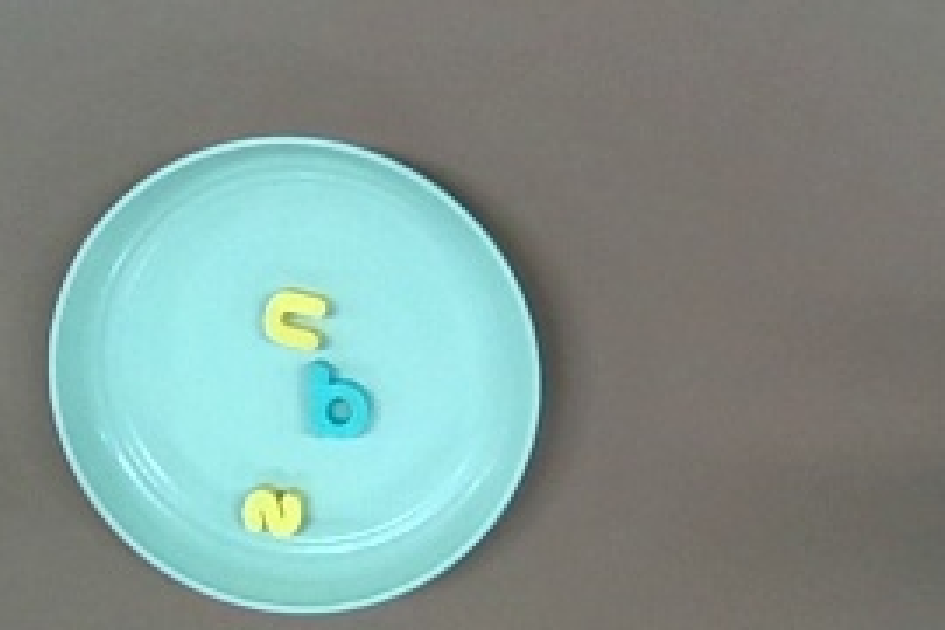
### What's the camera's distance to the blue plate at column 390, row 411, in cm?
56.6

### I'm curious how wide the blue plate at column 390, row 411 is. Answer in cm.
19.7

